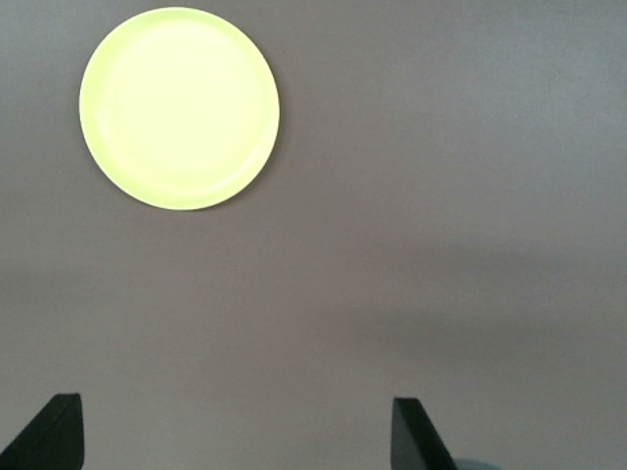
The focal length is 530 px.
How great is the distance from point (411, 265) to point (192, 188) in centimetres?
23.8

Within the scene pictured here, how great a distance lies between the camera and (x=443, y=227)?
54.6 centimetres

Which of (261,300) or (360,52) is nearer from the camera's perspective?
(360,52)

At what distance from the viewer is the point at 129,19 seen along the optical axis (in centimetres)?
47.0

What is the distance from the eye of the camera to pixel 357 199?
0.531 m

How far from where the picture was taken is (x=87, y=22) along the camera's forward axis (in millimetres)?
468

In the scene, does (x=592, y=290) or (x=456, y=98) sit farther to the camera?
(x=592, y=290)

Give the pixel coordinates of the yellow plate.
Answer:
(181, 109)

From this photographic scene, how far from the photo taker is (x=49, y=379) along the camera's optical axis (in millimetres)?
547

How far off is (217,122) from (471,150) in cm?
25.1

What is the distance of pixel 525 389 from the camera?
1.966ft

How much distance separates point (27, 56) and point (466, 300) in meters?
0.499

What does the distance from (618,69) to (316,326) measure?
0.392 metres

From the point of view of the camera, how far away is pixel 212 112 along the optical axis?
0.493 metres

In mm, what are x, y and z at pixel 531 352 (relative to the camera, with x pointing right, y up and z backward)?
(235, -127, -589)

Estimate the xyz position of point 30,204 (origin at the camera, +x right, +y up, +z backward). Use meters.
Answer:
(-0.282, 0.030, -0.502)

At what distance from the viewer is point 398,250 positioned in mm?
547

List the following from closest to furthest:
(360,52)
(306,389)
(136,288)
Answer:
(360,52)
(136,288)
(306,389)
